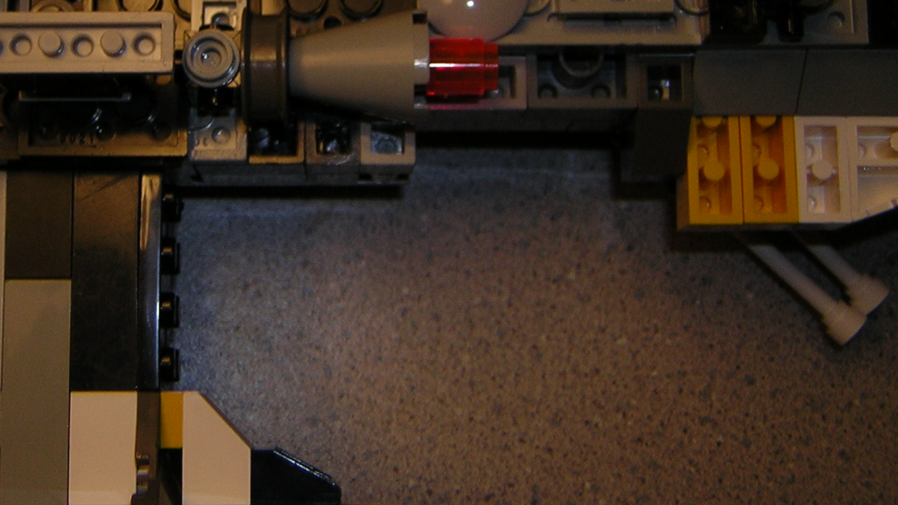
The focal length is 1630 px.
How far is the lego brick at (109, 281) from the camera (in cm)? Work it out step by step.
Opposite edges: (105, 173), (104, 390)
Actual span ≈ 3.2 cm
Apparent span = √((105 − 104)² + (390 − 173)²) = 217 px
Distance = focal length × actual span ÷ apparent span = 1630 × 3.2 ÷ 217 = 24.0 cm
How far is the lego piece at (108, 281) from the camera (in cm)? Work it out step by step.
Opposite edges: (105, 173), (104, 391)
Actual span ≈ 3.2 cm
Apparent span = √((105 − 104)² + (391 − 173)²) = 218 px
Distance = focal length × actual span ÷ apparent span = 1630 × 3.2 ÷ 218 = 23.9 cm
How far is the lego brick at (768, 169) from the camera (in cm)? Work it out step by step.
Opposite edges: (767, 115), (771, 223)
Actual span ≈ 1.6 cm
Apparent span = √((771 − 767)² + (223 − 115)²) = 108 px
Distance = focal length × actual span ÷ apparent span = 1630 × 1.6 ÷ 108 = 24.1 cm
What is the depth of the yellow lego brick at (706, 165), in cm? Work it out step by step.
Opposite edges: (706, 116), (710, 225)
Actual span ≈ 1.7 cm
Apparent span = √((710 − 706)² + (225 − 116)²) = 109 px
Distance = focal length × actual span ÷ apparent span = 1630 × 1.7 ÷ 109 = 25.4 cm
